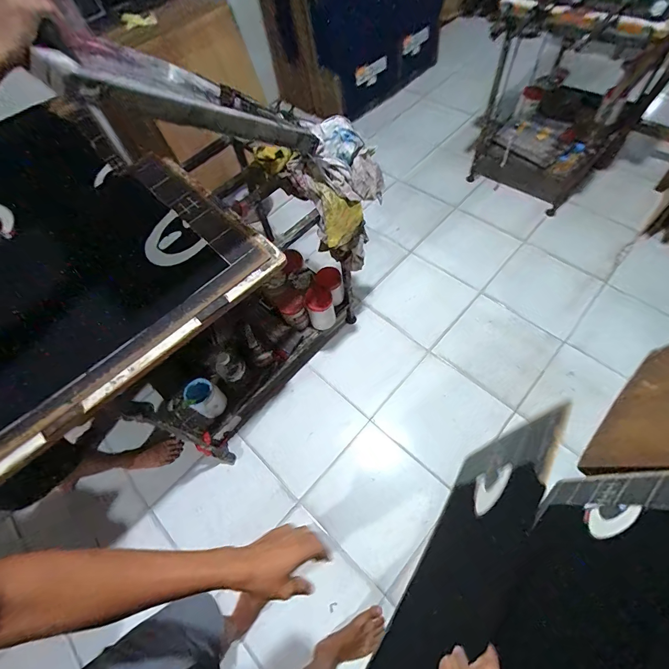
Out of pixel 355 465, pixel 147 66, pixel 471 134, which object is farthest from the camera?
pixel 471 134

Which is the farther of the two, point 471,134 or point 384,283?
point 471,134

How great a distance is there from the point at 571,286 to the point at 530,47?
1.067 meters

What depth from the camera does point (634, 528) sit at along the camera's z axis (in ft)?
2.494

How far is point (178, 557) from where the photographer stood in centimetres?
40.5

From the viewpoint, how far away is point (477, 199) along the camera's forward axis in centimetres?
200.0

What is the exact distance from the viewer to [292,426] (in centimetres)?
143.2

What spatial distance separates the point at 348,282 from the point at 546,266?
1.055 m

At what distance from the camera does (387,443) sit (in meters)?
1.346

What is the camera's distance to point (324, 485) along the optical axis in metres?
1.296

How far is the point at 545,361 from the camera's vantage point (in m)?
1.429

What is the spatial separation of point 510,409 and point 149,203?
1460 millimetres

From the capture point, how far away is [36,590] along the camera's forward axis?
31.9 centimetres

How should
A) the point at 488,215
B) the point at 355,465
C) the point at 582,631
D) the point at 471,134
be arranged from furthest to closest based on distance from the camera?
the point at 471,134, the point at 488,215, the point at 355,465, the point at 582,631

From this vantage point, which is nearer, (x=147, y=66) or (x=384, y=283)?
(x=147, y=66)

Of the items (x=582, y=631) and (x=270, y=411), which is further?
(x=270, y=411)

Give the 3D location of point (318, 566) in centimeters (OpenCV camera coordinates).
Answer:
(-5.5, 80.1, 118.1)

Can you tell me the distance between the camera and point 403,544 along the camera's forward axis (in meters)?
1.171

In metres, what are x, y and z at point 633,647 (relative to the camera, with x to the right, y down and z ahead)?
(0.544, 0.569, 0.621)

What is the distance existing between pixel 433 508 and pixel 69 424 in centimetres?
110.1

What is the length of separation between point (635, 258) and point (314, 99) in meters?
2.207

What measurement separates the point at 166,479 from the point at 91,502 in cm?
25.6

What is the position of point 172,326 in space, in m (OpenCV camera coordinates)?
(-0.367, -0.017, 0.774)
